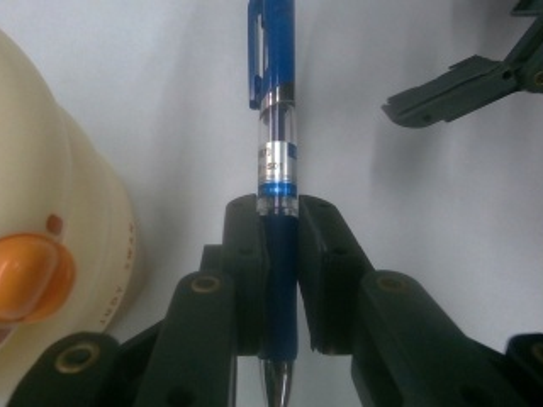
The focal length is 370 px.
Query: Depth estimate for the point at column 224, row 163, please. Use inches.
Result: 6.7 inches
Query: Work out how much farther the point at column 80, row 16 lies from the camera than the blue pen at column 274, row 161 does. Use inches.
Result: 3.6 inches
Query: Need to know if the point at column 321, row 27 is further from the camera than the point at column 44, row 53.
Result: Yes
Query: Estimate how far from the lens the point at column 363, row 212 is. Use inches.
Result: 6.8 inches
